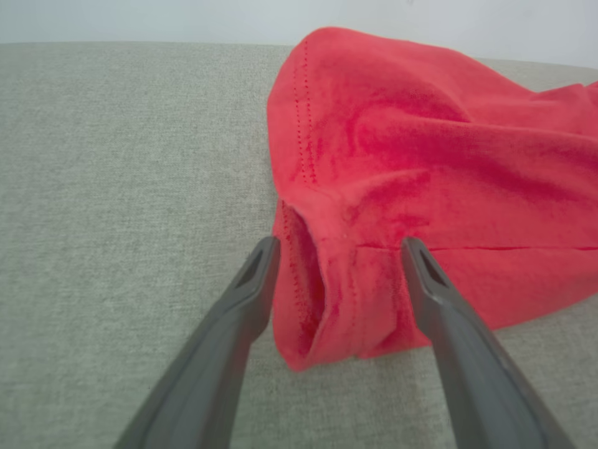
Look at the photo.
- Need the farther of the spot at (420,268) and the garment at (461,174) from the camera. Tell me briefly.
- Farther: the garment at (461,174)
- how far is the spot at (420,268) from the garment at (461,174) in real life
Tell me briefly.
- ~2.8 inches
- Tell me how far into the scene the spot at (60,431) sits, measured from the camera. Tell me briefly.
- Looks like 3.6 inches.
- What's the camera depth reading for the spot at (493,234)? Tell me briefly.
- It's roughly 4.9 inches from the lens.
